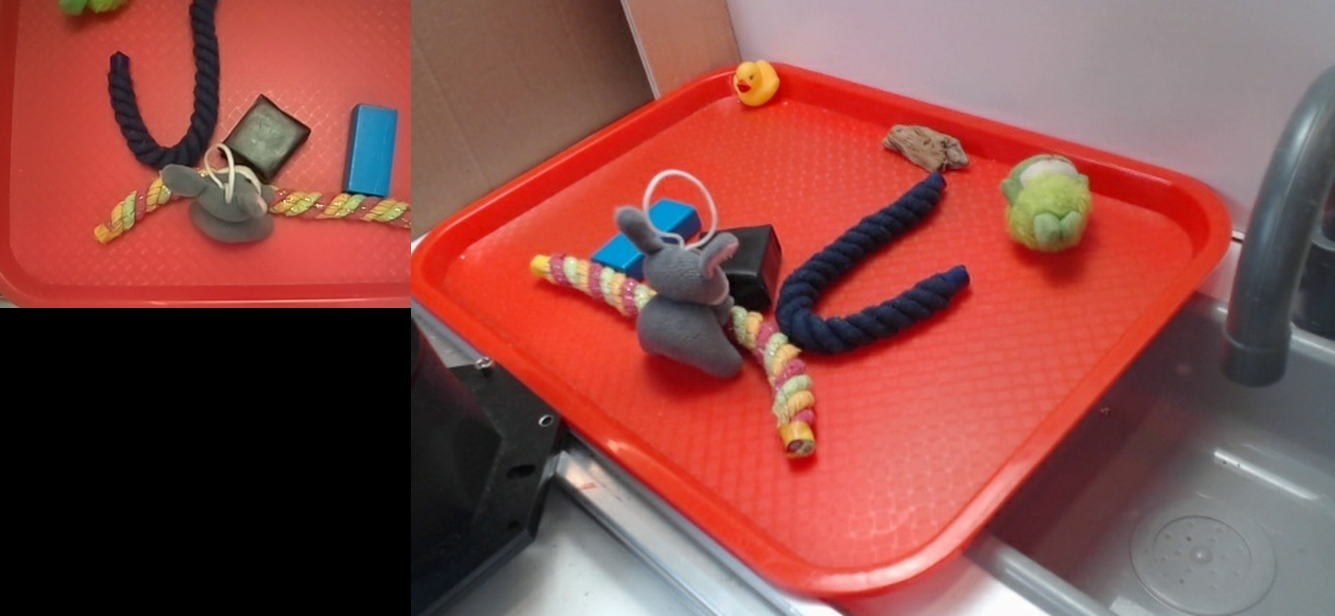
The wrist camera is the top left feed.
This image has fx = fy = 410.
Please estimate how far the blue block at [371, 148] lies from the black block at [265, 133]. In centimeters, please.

They're about 7.2 centimeters apart.

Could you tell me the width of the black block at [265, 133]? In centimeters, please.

Maybe 4.1 centimeters.

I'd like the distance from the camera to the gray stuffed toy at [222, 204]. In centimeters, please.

24.0 centimeters, roughly.

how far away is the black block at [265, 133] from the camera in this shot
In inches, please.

The depth is 10.4 inches.

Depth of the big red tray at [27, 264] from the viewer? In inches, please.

11.1 inches, roughly.

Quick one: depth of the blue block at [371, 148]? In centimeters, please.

It's about 27.1 centimeters away.

